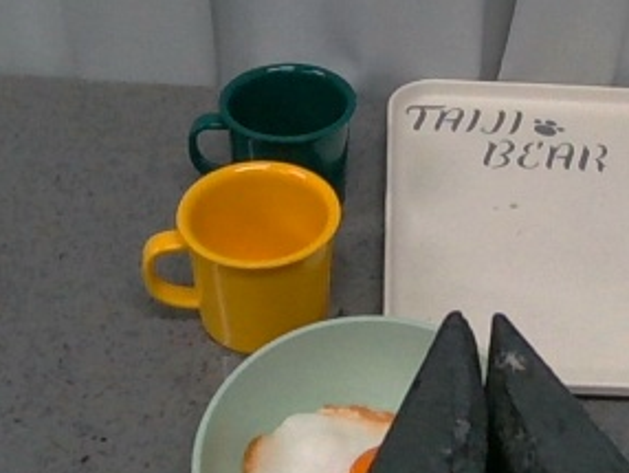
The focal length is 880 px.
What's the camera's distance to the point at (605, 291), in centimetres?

47.4 centimetres

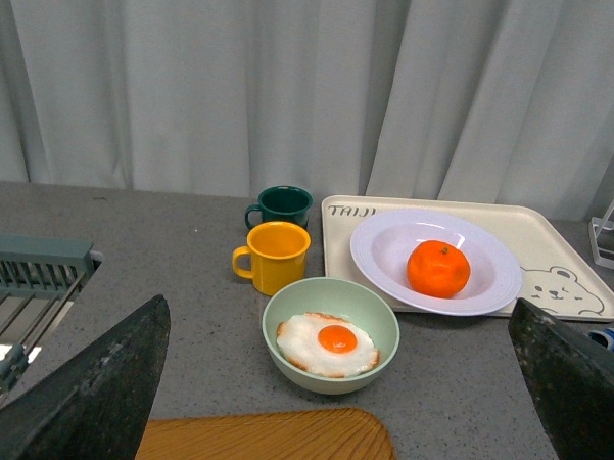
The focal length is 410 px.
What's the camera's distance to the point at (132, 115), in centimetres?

65.1 centimetres

